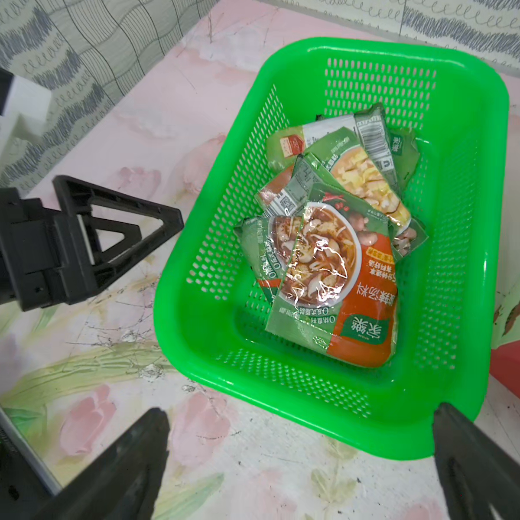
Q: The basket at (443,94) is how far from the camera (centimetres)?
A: About 33.8 centimetres.
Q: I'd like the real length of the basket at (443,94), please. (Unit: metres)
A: About 0.375 metres.
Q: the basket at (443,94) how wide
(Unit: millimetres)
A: About 266 millimetres.
